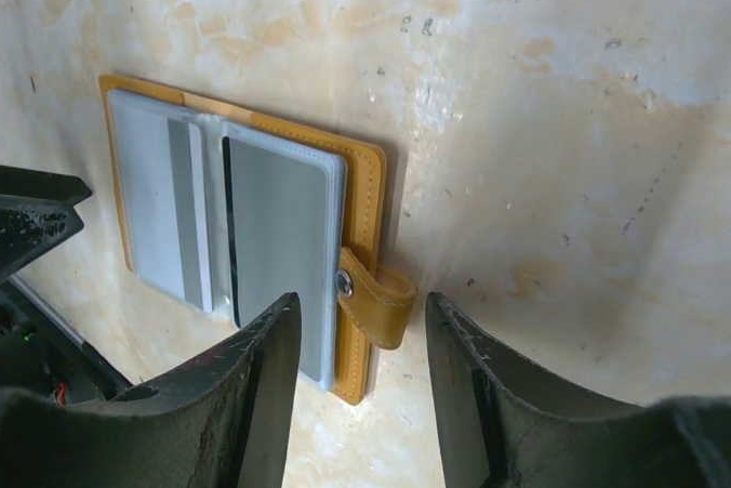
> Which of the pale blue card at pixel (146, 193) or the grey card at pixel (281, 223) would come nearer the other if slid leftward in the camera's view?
the grey card
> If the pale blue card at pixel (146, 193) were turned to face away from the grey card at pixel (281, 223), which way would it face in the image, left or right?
left
